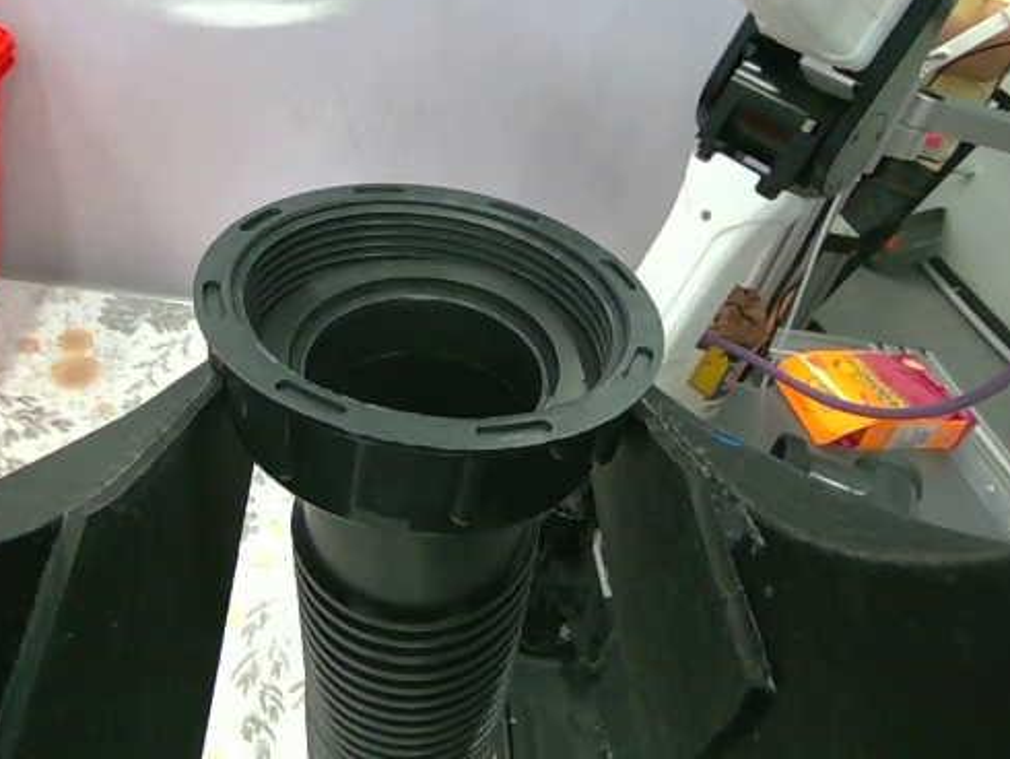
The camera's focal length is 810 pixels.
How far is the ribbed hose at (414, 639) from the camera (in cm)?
14.5
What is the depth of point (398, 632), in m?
0.13
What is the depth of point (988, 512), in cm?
76.0
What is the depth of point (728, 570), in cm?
7.9
